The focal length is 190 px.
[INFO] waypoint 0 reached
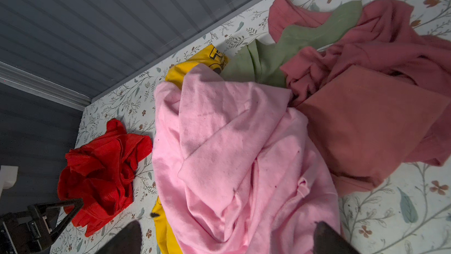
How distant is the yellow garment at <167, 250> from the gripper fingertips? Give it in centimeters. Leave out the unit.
26.1
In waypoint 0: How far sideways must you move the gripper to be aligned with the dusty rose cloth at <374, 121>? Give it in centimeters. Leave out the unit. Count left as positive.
-15.4
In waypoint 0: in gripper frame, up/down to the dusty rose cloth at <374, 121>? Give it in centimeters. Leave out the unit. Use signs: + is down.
-0.4
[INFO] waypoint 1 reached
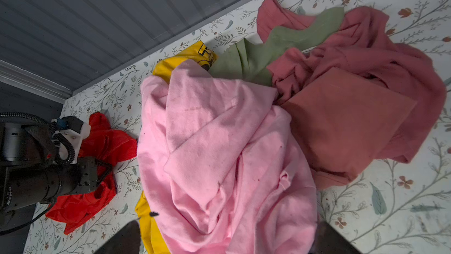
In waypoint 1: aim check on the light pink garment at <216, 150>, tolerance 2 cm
no
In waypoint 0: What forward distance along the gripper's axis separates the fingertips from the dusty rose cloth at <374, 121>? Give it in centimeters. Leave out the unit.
10.9
